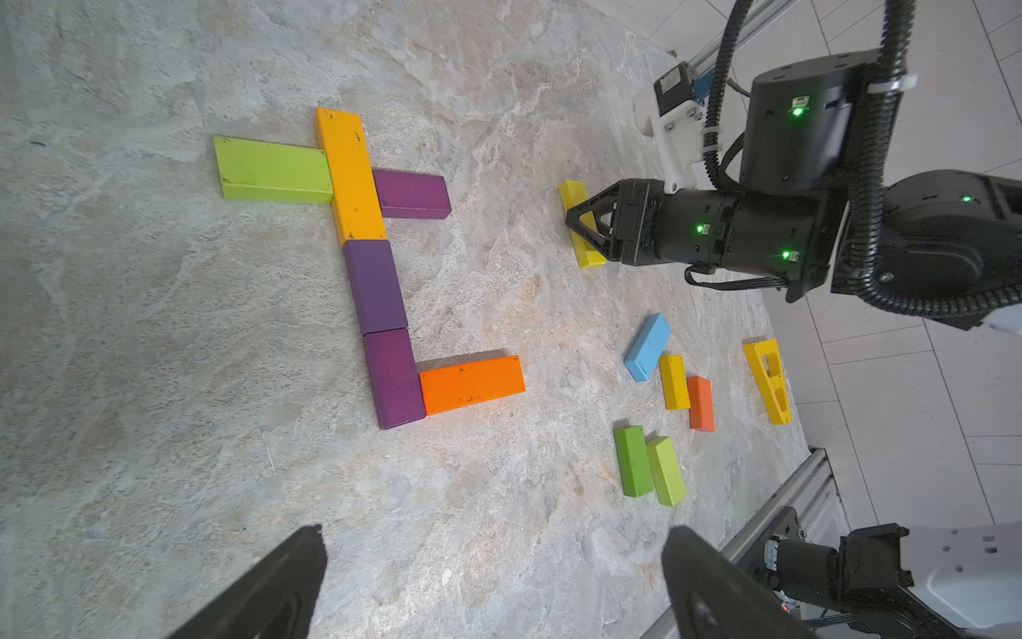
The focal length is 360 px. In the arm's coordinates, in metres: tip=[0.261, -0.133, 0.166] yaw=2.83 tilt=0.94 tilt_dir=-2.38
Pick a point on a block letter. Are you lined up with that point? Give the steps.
Block letter: pixel (377, 285)
Spot straight below the gripper: (359, 495)
Error right in the picture ≈ -0.006 m (measured parallel to the ground, though from here the point appears right of the landing spot)
Error up in the picture ≈ 0.121 m
Picture right, in the arm's axes = (cos(yaw), sin(yaw)) = (cos(2.83), sin(2.83)) = (-0.952, 0.307)
Picture up, in the arm's axes = (-sin(yaw), cos(yaw)) = (-0.307, -0.952)
Move = error right * picture right + error up * picture up = -0.006 * (-0.952, 0.307) + 0.121 * (-0.307, -0.952) = (-0.031, -0.117) m
Goal = tip + move = (0.261, -0.133) + (-0.031, -0.117) = (0.230, -0.250) m
Length of the move = sqrt((-0.031)^2 + (-0.117)^2) = 0.121 m
Lined up (within 0.02 m)? 0.121 >= 0.02, so no
